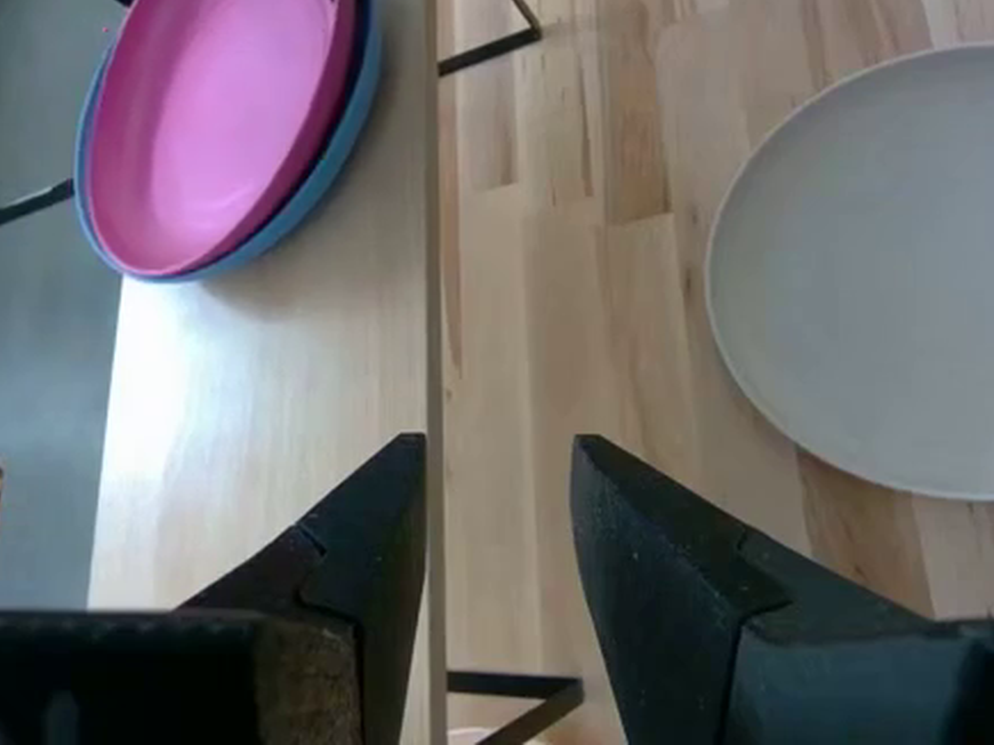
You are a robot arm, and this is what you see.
The straight-line distance between the gripper tips and the blue plate at pixel (291, 215) is 22.4 centimetres.
To aim the arm at the pale pink plate at pixel (231, 55), jog it 11.7 centimetres left and 6.3 centimetres up.
The forward distance from the fingertips along the gripper's axis to the pale pink plate at pixel (231, 55) is 30.2 centimetres.
